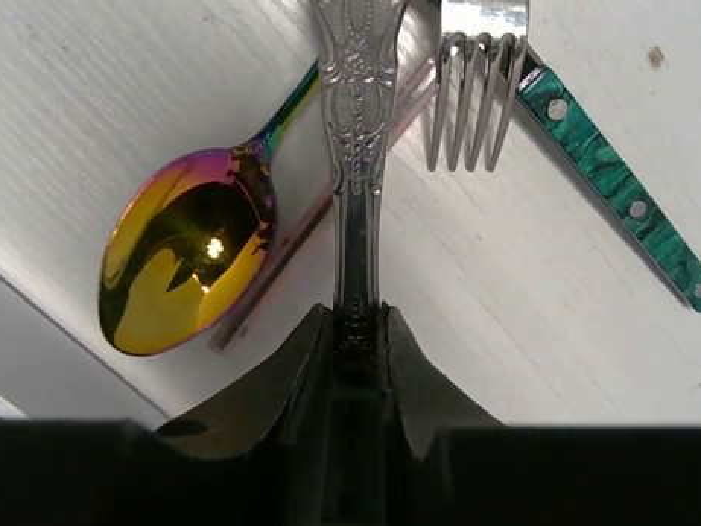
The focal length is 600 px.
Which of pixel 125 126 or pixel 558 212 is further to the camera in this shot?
pixel 558 212

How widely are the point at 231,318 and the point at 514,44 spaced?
0.123 m

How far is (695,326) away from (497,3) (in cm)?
14.5

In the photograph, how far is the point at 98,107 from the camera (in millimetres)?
177

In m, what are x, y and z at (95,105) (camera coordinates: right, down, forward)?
(-0.074, -0.046, 0.176)

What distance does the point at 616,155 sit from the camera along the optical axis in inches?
7.16

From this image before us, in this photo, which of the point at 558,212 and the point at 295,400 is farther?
the point at 558,212

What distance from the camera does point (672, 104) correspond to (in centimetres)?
19.1

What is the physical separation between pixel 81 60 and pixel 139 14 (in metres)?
0.021

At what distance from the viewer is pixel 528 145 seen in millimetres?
191

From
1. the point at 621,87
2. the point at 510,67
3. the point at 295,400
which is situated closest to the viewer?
the point at 295,400

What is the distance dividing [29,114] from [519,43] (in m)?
0.142

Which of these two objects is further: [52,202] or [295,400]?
[52,202]

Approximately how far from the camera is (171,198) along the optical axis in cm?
16.4

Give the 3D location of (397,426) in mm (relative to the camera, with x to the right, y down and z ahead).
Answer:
(6, 21, 77)

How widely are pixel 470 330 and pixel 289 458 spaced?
155mm

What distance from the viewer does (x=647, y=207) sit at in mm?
191

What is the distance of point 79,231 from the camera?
0.188 metres

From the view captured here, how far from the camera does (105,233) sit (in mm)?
190

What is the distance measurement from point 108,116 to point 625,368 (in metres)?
0.201

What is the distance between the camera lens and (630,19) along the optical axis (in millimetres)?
181

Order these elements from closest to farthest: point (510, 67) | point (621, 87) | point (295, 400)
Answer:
1. point (295, 400)
2. point (510, 67)
3. point (621, 87)

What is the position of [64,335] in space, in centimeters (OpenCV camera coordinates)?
(-9.2, 2.3, 19.6)
